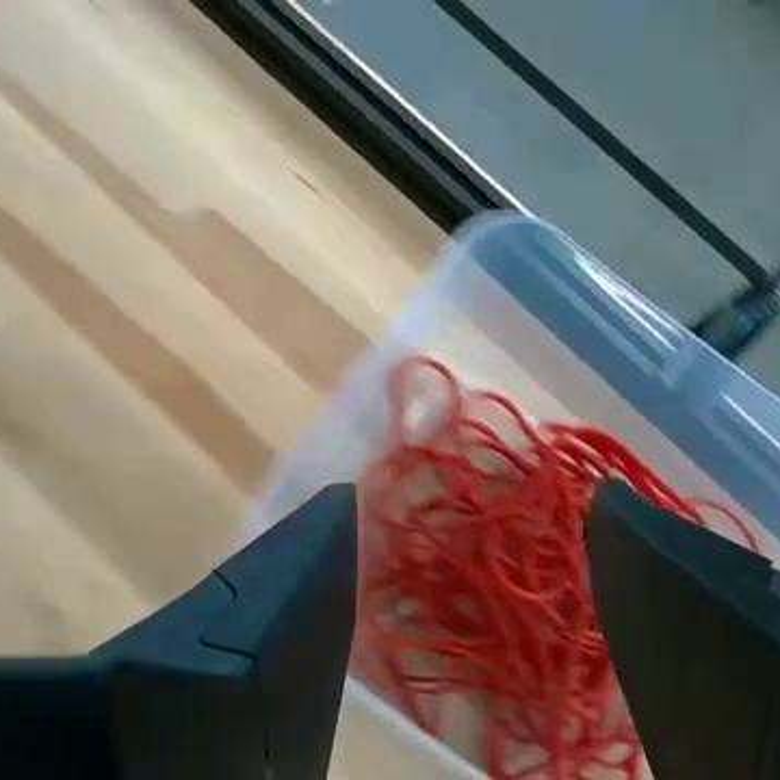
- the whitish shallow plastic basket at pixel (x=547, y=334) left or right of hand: right
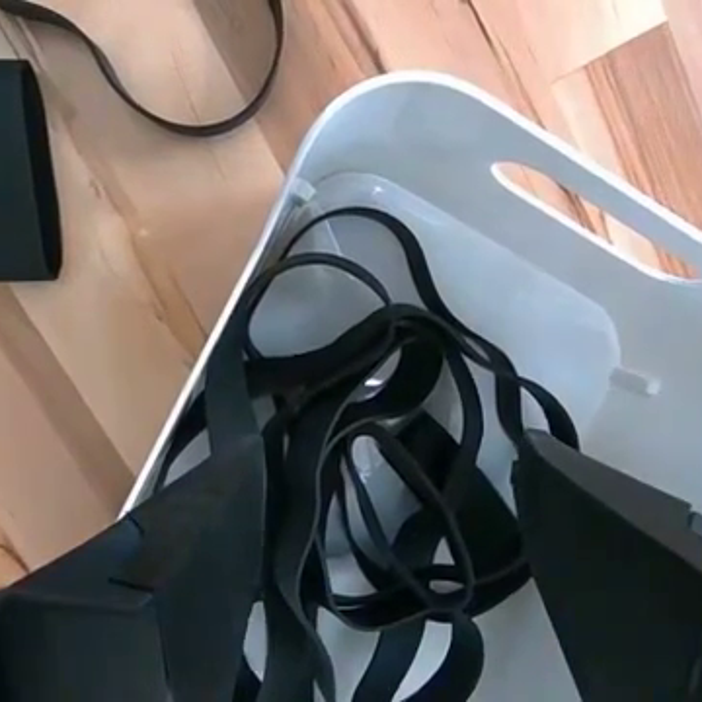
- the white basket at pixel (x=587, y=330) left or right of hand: right
